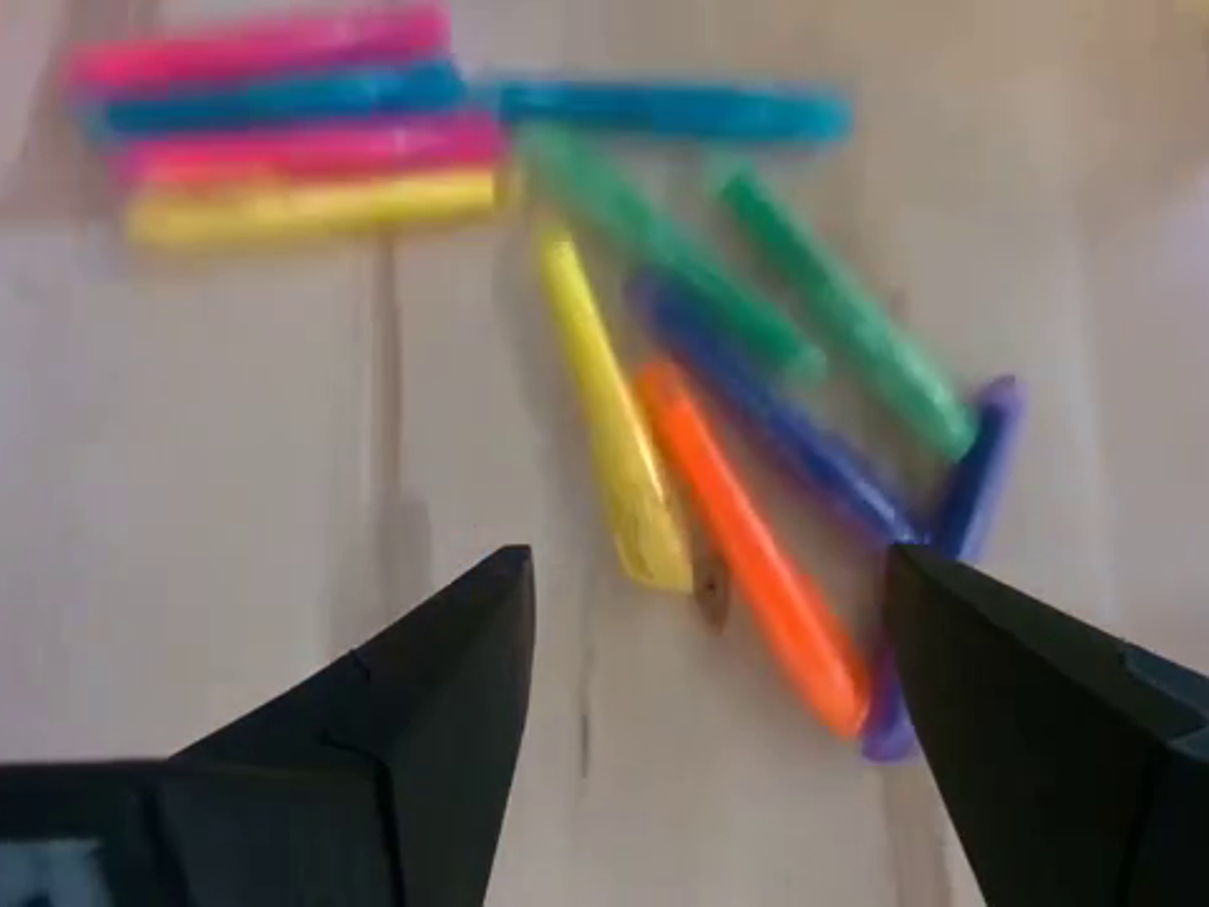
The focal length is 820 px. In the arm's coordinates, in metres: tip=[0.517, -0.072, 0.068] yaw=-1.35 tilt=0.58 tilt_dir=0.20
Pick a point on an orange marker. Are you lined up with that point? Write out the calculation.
Orange marker: pixel (807, 638)
Going straight down, the gripper lands at: (691, 604)
Error right in the image ≈ 0.023 m
Error up in the image ≈ -0.007 m
Image right, in the arm's axes = (cos(yaw), sin(yaw)) = (cos(-1.35), sin(-1.35)) = (0.219, -0.976)
Image up, in the arm's axes = (-sin(yaw), cos(yaw)) = (0.976, 0.219)
Move = error right × image right + error up × image up = 0.023 × (0.219, -0.976) + (-0.007) × (0.976, 0.219) = (-0.002, -0.024) m
Target = tip + move = (0.517, -0.072) + (-0.002, -0.024) = (0.515, -0.096) m
Length of the move = √((-0.002)² + (-0.024)²) = 0.024 m
Lined up (within 0.02 m)? 0.024 ≥ 0.02, so no
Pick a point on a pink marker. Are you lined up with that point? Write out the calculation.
Pink marker: pixel (447, 139)
Going straight down, the gripper lands at: (691, 604)
Error right in the image ≈ -0.057 m
Error up in the image ≈ 0.104 m
Image right, in the arm's axes = (cos(yaw), sin(yaw)) = (cos(-1.35), sin(-1.35)) = (0.219, -0.976)
Image up, in the arm's axes = (-sin(yaw), cos(yaw)) = (0.976, 0.219)
Move = error right × image right + error up × image up = -0.057 × (0.219, -0.976) + 0.104 × (0.976, 0.219) = (0.089, 0.078) m
Target = tip + move = (0.517, -0.072) + (0.089, 0.078) = (0.606, 0.006) m
Length of the move = √(0.089² + 0.078²) = 0.118 m
Lined up (within 0.02 m)? 0.118 ≥ 0.02, so no
